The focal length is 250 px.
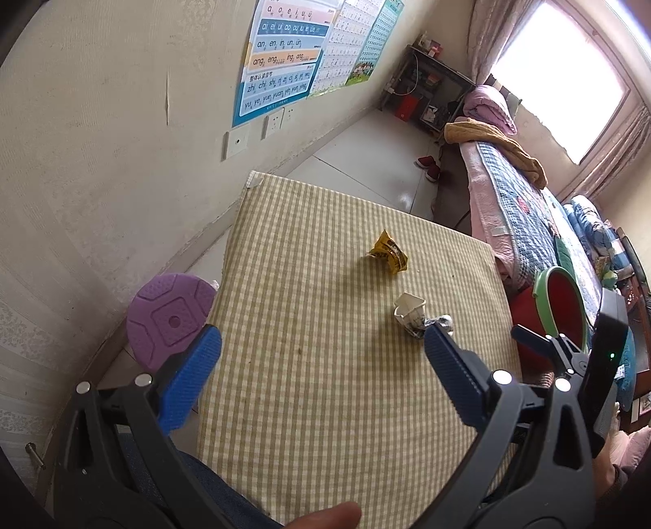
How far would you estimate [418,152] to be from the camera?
5.675ft

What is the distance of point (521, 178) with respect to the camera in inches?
39.99

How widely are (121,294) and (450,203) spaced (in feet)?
4.214

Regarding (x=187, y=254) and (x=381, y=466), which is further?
(x=187, y=254)

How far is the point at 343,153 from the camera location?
52.73 inches

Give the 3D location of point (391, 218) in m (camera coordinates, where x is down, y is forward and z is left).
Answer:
(-0.066, 0.436, -0.122)

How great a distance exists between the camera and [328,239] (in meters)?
0.362

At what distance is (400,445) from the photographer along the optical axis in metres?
0.227

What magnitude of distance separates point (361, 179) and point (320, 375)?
3.784 feet

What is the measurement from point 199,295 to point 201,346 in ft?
1.432

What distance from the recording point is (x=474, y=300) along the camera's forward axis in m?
0.399

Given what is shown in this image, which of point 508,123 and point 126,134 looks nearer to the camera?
point 126,134

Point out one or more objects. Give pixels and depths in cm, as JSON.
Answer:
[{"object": "purple round disc", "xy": [171, 320], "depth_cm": 42.6}]

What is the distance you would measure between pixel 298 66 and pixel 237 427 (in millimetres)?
836

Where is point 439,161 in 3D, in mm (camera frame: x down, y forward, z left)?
(-763, 1775, -941)

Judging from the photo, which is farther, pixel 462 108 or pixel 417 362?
pixel 462 108

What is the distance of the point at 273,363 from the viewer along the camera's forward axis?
247 mm

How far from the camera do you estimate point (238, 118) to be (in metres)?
0.537
